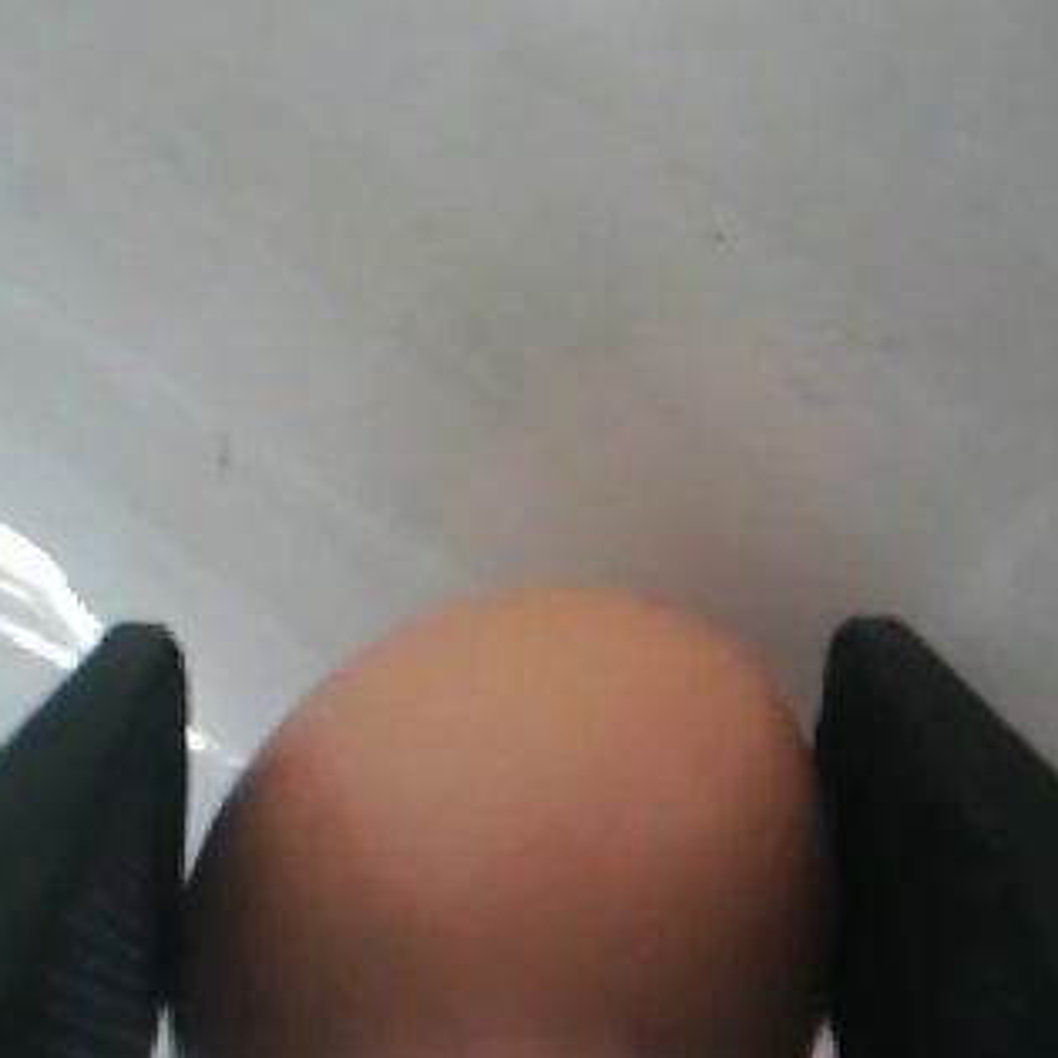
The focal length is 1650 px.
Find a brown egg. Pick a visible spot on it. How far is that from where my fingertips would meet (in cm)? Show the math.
Where the fingertips would meet: pixel (511, 740), depth ≈ 12.0 cm
Brown egg: pixel (505, 895), depth ≈ 9.1 cm
Ahead = object depth - fingertip depth = 9.1 - 12.0 = -2.9 cm
Right of the fingertips ≈ 0.0 cm
Down from the fingertips ≈ 0.1 cm
Distance = sqrt(ahead^2 + right^2 + down^2) = sqrt((-2.9)^2 + 0.0^2 + 0.1^2) = 2.9 cm
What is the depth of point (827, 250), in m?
0.114
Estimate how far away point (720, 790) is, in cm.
9.6
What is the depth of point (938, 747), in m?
0.097
